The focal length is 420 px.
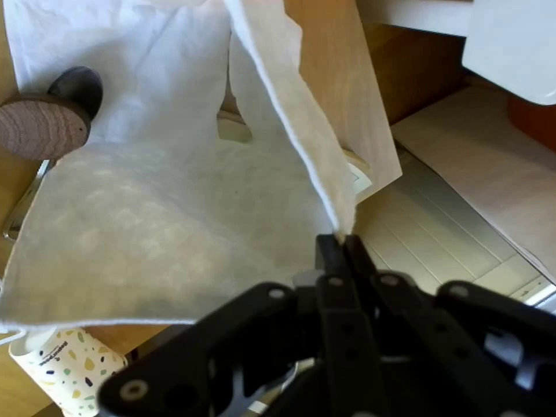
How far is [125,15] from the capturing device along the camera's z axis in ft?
1.038

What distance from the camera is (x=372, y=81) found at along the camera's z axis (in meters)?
0.465

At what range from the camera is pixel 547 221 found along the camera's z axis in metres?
1.101

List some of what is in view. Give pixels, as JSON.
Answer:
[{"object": "cloth", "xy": [134, 242]}]

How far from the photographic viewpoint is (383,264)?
1.228 m

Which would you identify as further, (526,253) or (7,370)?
(526,253)

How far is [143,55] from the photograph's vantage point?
0.342 metres

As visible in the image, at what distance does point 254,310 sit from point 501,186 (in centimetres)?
126.8

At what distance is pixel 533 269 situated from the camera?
3.563 feet

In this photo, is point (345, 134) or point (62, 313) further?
point (345, 134)

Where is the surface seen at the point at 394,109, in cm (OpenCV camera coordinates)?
(41.5, -35.2, 153.2)

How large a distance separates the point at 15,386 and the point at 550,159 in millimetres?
1330

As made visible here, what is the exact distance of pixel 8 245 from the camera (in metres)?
0.411

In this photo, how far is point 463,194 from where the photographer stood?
1.239 metres

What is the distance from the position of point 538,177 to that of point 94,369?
1190 millimetres

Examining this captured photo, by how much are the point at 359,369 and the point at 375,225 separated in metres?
1.273

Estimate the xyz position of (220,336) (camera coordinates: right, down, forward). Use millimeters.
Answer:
(-14, 31, 101)

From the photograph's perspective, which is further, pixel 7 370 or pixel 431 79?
pixel 431 79
